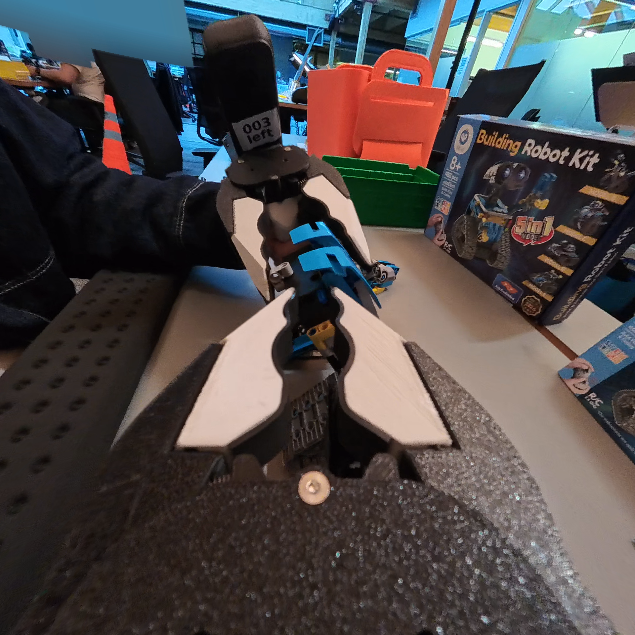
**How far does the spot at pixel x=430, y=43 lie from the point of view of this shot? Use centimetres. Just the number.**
414.1

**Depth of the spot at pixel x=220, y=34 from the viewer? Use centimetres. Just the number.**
16.7

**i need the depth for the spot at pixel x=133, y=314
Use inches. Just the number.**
11.3

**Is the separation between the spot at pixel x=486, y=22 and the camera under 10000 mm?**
yes

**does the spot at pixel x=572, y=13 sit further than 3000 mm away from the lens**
yes

